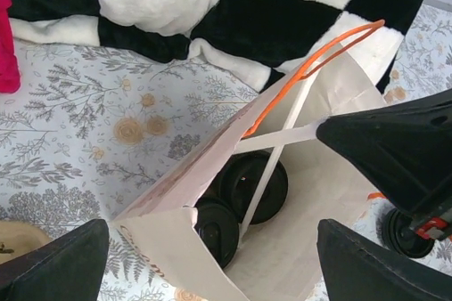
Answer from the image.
Would the hand remain short of the lid at [217, 227] following a 6 cm forward move along its axis? Yes or no? Yes.
Does the end effector need a leftward or rightward shift to align with the paper bag at [261, 286]? Right.
How far ahead of the fingertips, along the gripper's axis, is the paper bag at [261, 286]? A rough figure will do. 6 cm.
